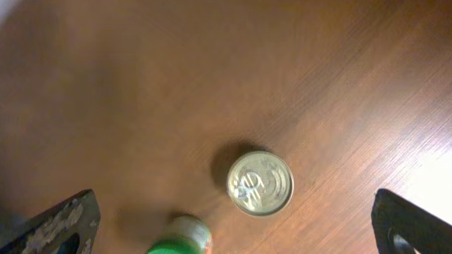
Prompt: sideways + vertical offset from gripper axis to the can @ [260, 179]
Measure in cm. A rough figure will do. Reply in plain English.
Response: Move 3 cm right and 14 cm down.

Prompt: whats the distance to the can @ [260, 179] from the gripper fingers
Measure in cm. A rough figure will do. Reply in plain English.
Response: 22 cm, roughly.

